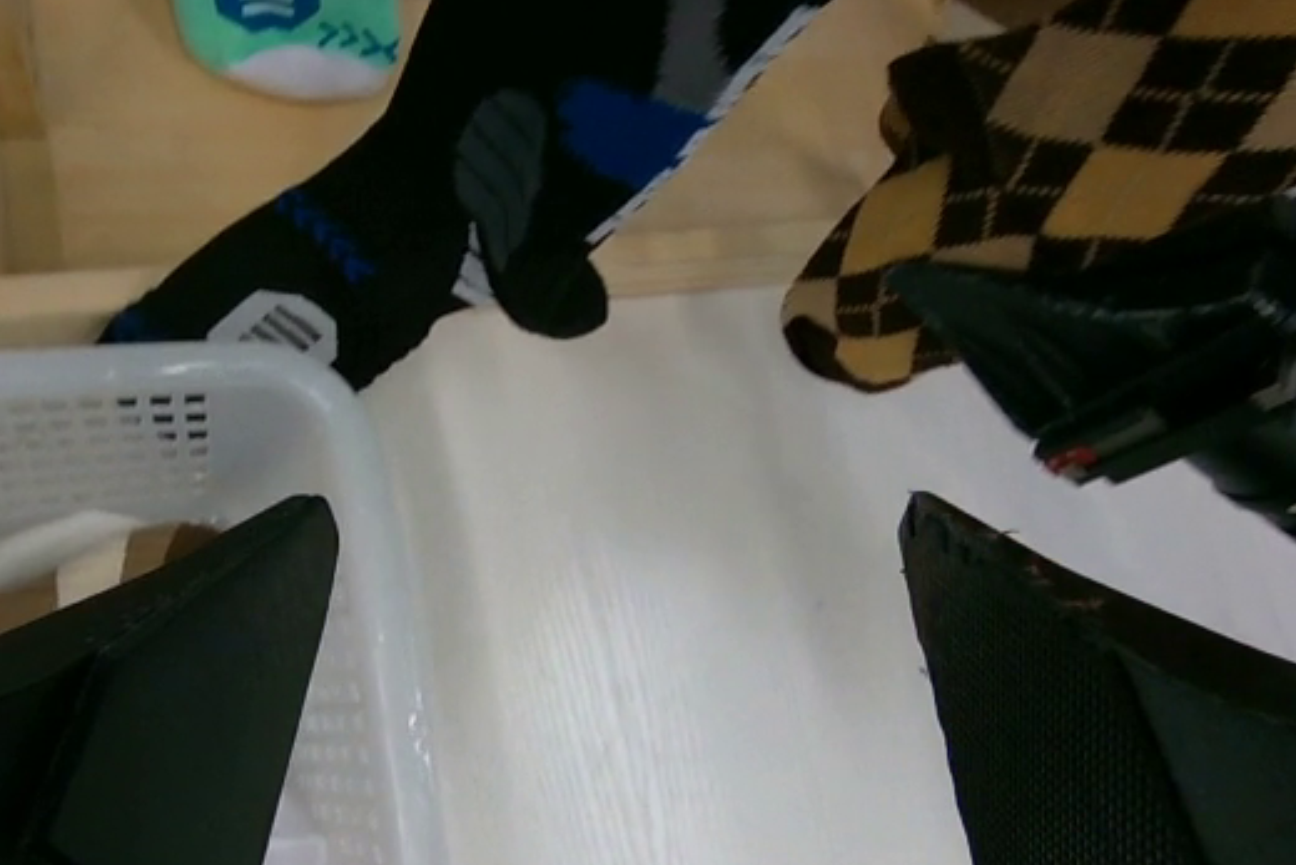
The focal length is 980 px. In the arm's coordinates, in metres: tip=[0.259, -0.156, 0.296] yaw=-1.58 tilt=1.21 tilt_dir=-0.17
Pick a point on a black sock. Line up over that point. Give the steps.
Black sock: pixel (542, 95)
Spot straight below the gripper: (395, 617)
Gap right in the image: about 0.003 m
Gap up in the image: about 0.108 m
Image right, in the arm's axes = (cos(yaw), sin(yaw)) = (cos(-1.58), sin(-1.58)) = (-0.009, -1.000)
Image up, in the arm's axes = (-sin(yaw), cos(yaw)) = (1.000, -0.009)
Move = gap right * image right + gap up * image up = 0.003 * (-0.009, -1.000) + 0.108 * (1.000, -0.009) = (0.108, -0.004) m
Target = tip + move = (0.259, -0.156) + (0.108, -0.004) = (0.367, -0.160) m
Length of the move = sqrt(0.108^2 + (-0.004)^2) = 0.108 m
Already lined up (within 0.02 m)? 0.108 >= 0.02, so no
